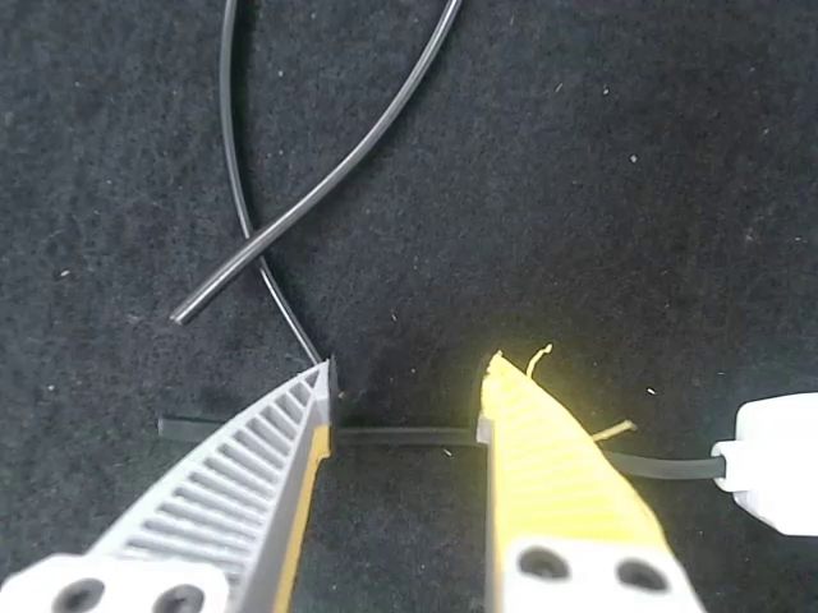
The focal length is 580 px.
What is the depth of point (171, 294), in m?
0.139
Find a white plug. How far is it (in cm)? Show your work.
Location: (771, 459)
Opposite edges: (764, 400), (764, 521)
Span in the image = 521 − 400 = 121 px
True span ≈ 2.8 cm
Depth = focal length × true span ÷ span in the image = 580 × 2.8 ÷ 121 = 13.4 cm
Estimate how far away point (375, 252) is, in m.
0.141
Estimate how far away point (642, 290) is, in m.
0.145
